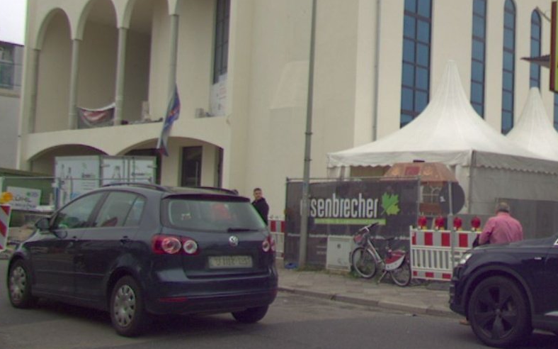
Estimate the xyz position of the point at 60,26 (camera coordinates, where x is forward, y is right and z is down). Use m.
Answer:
(41.00, -11.43, -7.77)

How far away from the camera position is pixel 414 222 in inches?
549

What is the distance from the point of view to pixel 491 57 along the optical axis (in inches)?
1115

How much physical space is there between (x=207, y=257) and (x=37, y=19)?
117ft

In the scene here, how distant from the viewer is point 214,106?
3107 centimetres

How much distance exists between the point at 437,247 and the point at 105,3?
28.3 meters

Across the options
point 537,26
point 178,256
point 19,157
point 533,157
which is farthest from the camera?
point 19,157

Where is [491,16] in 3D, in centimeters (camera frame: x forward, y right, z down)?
(2839, 882, -643)

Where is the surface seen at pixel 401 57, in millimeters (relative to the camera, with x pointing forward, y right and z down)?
(24473, 4313, -3979)

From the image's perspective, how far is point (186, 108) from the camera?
32394 millimetres

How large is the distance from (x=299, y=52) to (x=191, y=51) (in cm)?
905

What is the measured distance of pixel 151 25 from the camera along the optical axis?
1615 inches

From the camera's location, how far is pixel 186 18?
32808 millimetres

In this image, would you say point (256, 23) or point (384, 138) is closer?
point (384, 138)

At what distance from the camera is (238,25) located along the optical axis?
26.8 m

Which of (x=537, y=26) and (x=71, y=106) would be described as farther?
(x=71, y=106)

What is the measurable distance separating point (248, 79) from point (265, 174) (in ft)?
12.0

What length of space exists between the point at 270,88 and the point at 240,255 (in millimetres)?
19113

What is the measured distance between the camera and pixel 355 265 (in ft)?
47.0

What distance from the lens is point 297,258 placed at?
7.81 metres

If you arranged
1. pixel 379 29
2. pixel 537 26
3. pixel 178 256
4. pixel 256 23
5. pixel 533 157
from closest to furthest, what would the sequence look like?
pixel 178 256
pixel 533 157
pixel 379 29
pixel 256 23
pixel 537 26

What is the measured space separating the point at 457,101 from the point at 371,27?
4.93 meters

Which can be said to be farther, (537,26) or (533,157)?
(537,26)
